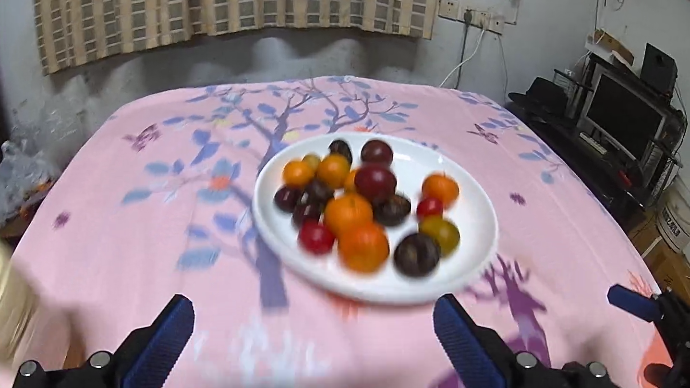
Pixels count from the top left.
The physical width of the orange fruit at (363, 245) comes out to 4.1 centimeters.
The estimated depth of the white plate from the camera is 29.2 centimeters.
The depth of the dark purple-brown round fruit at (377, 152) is 34.1 centimeters.
